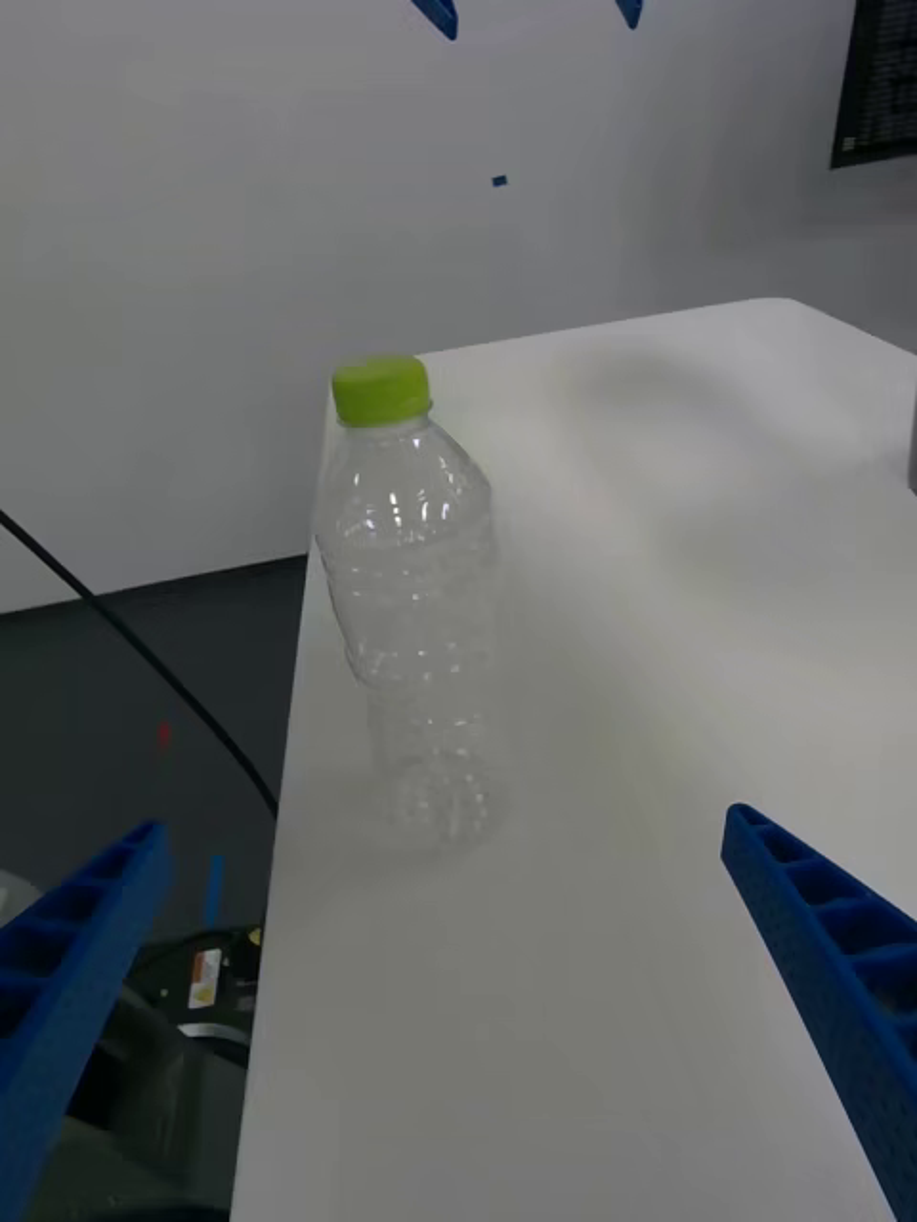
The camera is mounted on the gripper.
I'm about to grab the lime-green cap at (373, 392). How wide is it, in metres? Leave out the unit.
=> 0.029
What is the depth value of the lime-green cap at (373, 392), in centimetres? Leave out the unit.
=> 23.0
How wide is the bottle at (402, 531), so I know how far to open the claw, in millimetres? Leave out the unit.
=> 57
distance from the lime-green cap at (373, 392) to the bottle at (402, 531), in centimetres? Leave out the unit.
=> 4.4
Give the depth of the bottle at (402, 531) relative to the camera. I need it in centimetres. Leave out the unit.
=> 24.2
